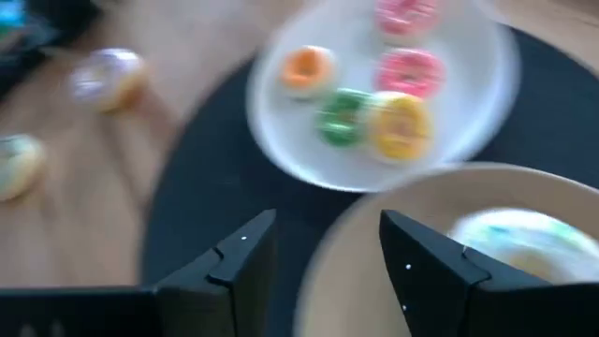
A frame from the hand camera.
Prompt: Which of the pink donut at (410, 73) or the white sprinkled donut at (524, 239) would a wiper moving upward from the image's bottom border reach sooner?
Response: The white sprinkled donut

Prompt: Suppose both were swapped for identical balls at the same spots. Which ball would appear larger, the white sprinkled donut at (524, 239) or the green donut at (17, 162)?
Response: The white sprinkled donut

Prompt: Using top-left origin pixel coordinates, which of the green donut at (17, 162) or the white sprinkled donut at (524, 239) has the maximum vertical coordinate?
Response: The white sprinkled donut

Prompt: After mirroring the image left-to-right, would the green donut at (17, 162) sit to the left or right of the white sprinkled donut at (524, 239)?
Response: Right

Prompt: What sign is the white sprinkled donut at (524, 239)'s horizontal offset from centre if rightward counts as positive, negative or positive?
Response: Positive

Prompt: In the camera's image, would moving the pink donut at (410, 73) straight to the left head it toward the green donut at (17, 162)?
Response: Yes

